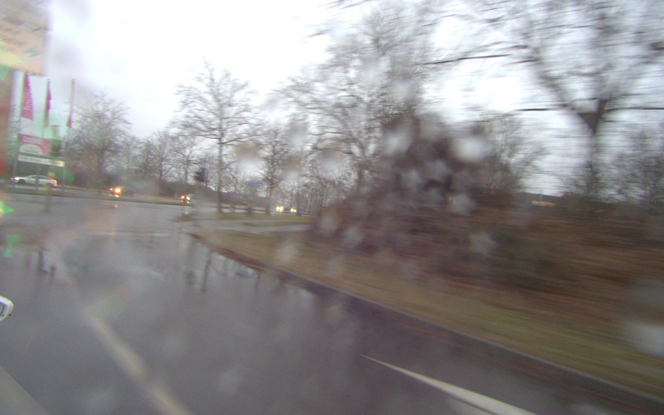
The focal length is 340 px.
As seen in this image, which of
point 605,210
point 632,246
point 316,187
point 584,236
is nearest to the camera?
point 632,246

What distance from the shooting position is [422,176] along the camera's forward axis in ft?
53.6

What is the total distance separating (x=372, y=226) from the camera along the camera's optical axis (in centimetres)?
1147

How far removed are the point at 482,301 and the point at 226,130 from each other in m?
30.8

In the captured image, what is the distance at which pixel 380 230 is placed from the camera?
1096 centimetres

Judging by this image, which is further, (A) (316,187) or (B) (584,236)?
(A) (316,187)

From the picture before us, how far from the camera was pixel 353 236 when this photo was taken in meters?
11.3

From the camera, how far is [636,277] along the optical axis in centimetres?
668

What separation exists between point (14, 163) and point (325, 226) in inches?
355

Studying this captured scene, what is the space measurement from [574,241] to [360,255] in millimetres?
5318

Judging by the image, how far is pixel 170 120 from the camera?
3178 cm

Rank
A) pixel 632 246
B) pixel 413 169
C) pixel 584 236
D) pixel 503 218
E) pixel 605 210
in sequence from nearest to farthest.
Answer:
1. pixel 632 246
2. pixel 584 236
3. pixel 503 218
4. pixel 605 210
5. pixel 413 169

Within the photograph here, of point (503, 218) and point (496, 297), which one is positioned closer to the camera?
point (496, 297)

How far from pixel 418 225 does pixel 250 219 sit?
18.2 metres

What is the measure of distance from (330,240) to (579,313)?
277 inches

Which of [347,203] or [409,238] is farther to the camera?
[347,203]

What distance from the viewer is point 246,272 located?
70.5 feet

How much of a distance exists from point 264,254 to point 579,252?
7915 millimetres

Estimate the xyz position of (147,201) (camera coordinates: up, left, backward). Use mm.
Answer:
(1735, 21828, -39988)

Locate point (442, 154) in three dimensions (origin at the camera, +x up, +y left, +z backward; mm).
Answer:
(2319, -4215, -13137)

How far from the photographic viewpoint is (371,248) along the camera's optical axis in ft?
32.4

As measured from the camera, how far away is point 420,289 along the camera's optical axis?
725cm

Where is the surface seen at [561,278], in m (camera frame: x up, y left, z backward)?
(-1.21, -4.66, -6.99)
